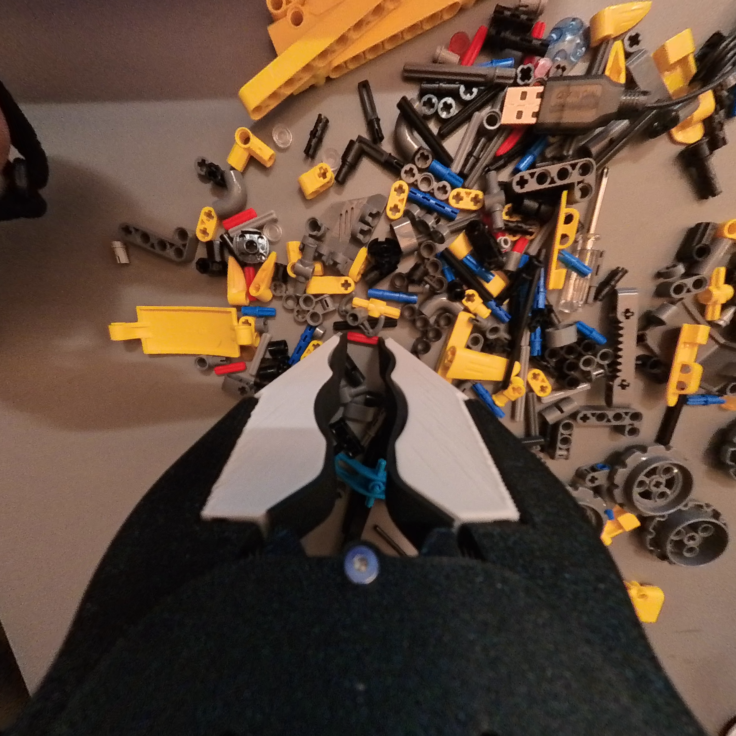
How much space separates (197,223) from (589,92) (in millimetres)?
168

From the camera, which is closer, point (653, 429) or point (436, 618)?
point (436, 618)

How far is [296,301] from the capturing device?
149mm

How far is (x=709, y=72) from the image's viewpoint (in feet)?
0.365

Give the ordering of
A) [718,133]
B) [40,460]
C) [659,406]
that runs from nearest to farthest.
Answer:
[718,133] < [659,406] < [40,460]

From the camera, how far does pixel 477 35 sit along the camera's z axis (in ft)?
0.392

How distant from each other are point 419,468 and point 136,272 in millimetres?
166

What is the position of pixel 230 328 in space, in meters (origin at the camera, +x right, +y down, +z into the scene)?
(-0.067, -0.019, 0.150)

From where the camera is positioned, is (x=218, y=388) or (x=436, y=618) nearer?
(x=436, y=618)

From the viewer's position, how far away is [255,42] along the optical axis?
0.420 ft

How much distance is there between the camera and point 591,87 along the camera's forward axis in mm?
112

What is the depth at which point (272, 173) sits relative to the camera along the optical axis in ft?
0.457

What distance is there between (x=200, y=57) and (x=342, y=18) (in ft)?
0.209

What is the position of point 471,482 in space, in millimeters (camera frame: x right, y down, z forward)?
(23, 26, 70)

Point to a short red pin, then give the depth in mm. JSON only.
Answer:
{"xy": [361, 337], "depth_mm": 151}

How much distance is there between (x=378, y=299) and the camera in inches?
5.77

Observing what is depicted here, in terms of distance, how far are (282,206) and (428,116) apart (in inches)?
2.88

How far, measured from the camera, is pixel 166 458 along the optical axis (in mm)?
178
